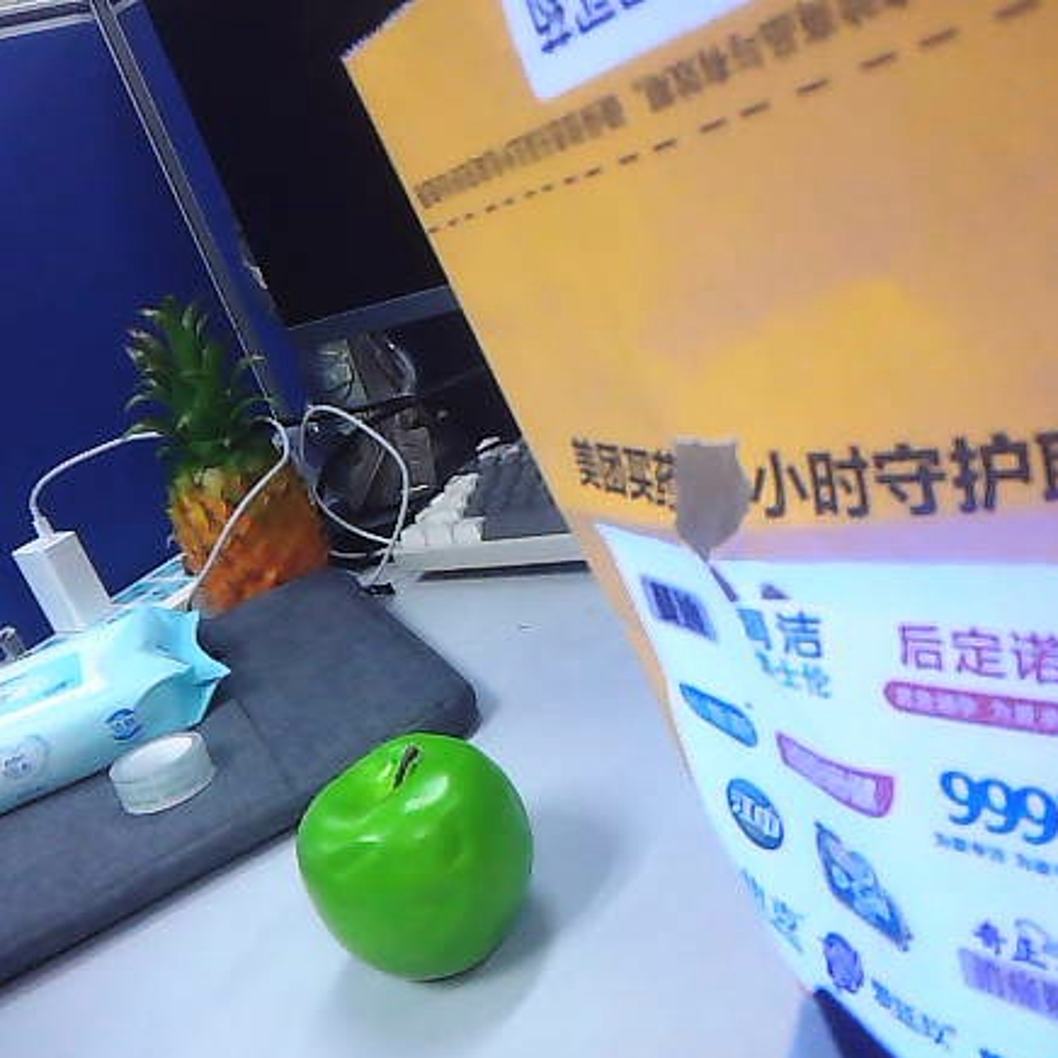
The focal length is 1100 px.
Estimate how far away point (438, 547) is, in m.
0.727
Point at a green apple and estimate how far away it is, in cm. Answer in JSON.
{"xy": [418, 838], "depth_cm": 36.2}
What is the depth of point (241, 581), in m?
0.770
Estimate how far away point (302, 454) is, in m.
0.791
